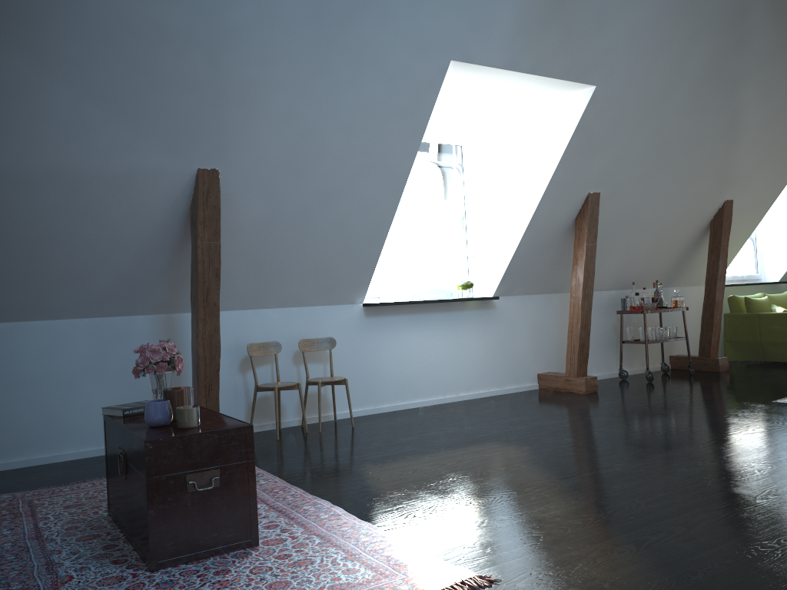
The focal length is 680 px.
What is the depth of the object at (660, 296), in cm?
729.8
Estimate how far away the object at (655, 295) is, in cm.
738.5
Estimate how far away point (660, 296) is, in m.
7.12
